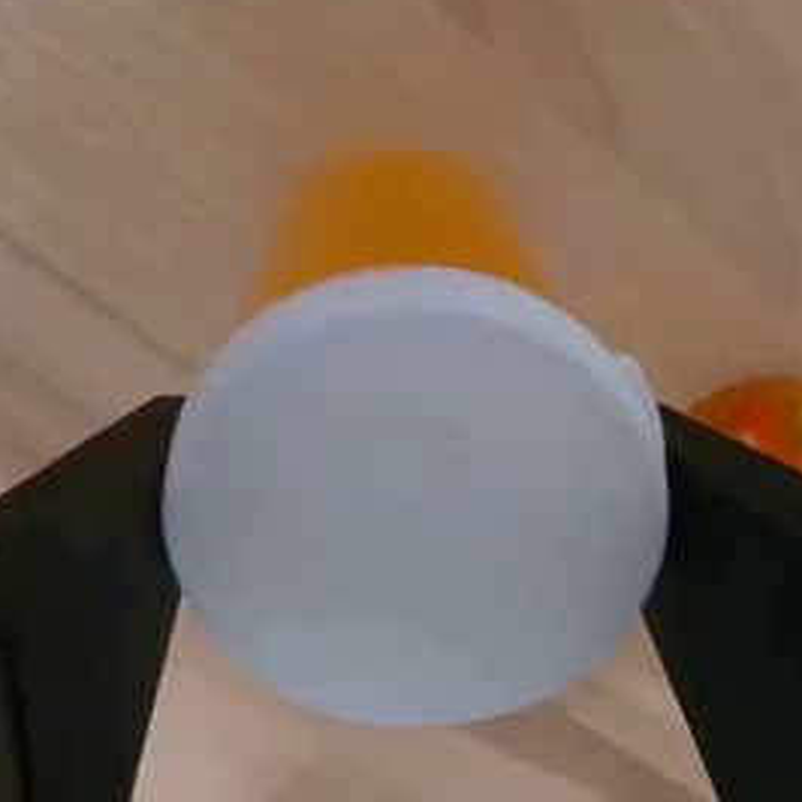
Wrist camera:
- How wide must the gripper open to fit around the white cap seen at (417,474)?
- Maybe 43 millimeters.
